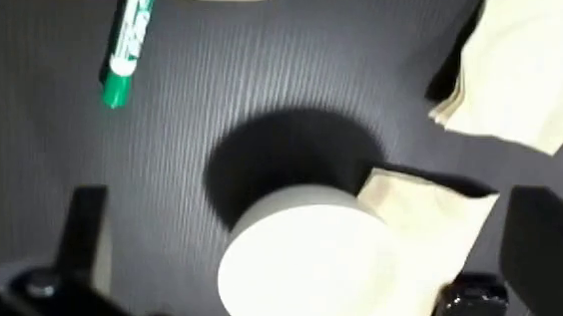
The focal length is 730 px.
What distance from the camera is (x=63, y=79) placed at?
0.478 metres

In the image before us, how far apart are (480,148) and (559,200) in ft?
1.333

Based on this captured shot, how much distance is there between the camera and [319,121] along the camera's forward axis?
0.522 metres

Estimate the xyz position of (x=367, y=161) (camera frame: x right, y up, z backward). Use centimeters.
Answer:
(6.0, -0.3, -54.7)

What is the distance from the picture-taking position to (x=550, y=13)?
0.495 meters

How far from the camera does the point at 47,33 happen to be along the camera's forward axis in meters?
0.458

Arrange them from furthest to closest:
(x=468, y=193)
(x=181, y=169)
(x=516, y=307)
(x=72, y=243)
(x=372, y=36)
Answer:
1. (x=516, y=307)
2. (x=468, y=193)
3. (x=181, y=169)
4. (x=372, y=36)
5. (x=72, y=243)

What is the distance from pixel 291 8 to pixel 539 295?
341mm

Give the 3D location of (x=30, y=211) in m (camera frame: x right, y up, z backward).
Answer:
(-0.191, -0.042, -0.537)

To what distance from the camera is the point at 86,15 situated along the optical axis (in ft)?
1.492

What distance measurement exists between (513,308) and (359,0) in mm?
324

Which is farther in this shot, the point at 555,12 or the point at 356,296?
the point at 356,296

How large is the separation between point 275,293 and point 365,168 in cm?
11.8

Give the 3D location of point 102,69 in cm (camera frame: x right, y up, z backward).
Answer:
(-12.0, 6.0, -47.8)

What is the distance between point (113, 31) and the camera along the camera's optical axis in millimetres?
463

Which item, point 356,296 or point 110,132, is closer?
point 110,132

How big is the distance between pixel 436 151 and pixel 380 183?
0.045m

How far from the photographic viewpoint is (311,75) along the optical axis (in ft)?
1.641

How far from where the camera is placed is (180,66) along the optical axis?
0.484m

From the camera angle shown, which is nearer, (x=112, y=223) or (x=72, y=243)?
(x=72, y=243)

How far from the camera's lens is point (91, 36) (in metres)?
0.464

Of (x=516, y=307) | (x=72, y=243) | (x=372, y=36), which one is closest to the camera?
(x=72, y=243)

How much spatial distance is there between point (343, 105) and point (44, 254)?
26.0cm
